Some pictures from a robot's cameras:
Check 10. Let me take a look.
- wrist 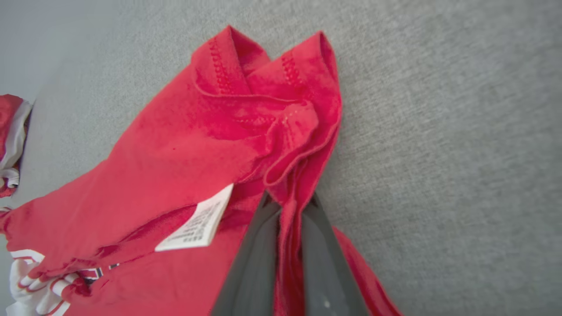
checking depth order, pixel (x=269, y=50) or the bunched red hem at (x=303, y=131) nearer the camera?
Going with the bunched red hem at (x=303, y=131).

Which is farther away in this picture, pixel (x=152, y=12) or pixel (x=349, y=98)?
Pixel (x=152, y=12), it's more distant.

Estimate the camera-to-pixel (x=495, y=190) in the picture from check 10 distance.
Roughly 73 mm.

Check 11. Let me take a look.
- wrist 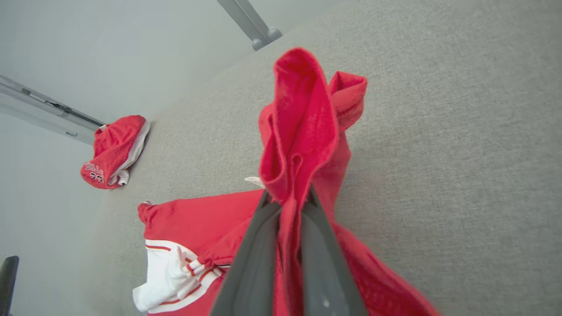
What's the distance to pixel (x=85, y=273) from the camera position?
499 mm.

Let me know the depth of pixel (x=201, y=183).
Looks like 333 mm.

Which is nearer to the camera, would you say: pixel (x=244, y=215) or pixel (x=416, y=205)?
Pixel (x=416, y=205) is closer.

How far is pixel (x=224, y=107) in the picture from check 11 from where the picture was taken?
383 mm from the camera.

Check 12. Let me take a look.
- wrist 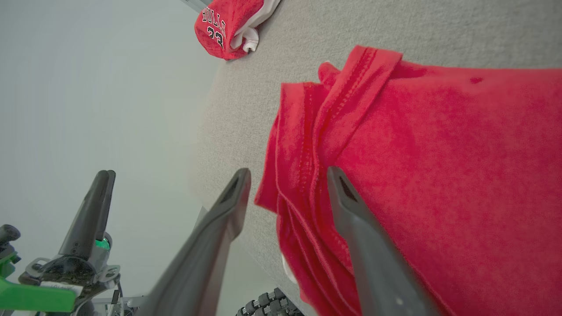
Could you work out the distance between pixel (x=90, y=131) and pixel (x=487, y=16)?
roughly 946 mm

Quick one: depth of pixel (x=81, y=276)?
It's about 191 mm away.

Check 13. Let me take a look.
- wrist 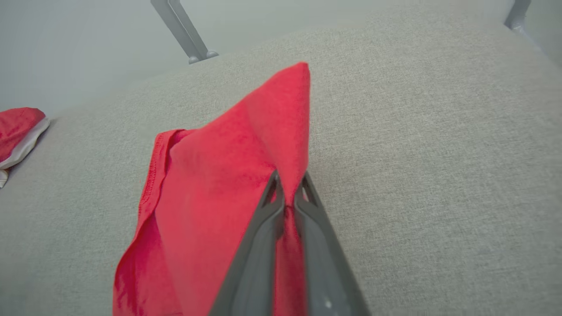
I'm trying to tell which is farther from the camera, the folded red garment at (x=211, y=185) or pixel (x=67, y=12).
That would be pixel (x=67, y=12).

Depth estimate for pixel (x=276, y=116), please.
Roughly 100 mm from the viewpoint.

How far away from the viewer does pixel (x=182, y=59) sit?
Roughly 728 mm.

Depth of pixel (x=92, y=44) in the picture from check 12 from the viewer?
That's 664 mm.

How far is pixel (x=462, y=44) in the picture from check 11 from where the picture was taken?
I'd estimate 199 mm.

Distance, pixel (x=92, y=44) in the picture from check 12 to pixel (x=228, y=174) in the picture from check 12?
745 mm

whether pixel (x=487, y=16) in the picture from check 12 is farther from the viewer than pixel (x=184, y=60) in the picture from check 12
no

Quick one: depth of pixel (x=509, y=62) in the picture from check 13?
Its depth is about 228 mm.

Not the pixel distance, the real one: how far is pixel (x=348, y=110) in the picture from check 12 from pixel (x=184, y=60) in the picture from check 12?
I'd say 894 mm.

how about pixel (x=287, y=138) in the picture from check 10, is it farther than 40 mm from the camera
yes

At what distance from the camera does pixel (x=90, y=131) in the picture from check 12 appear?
About 696 mm from the camera.

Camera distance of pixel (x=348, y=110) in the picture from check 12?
Maybe 115 mm.

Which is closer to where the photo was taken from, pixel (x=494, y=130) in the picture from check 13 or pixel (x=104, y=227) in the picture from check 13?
pixel (x=494, y=130) in the picture from check 13

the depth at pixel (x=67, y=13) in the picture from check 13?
The depth is 586 mm.

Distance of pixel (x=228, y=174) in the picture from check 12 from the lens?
It's roughly 308 mm from the lens.

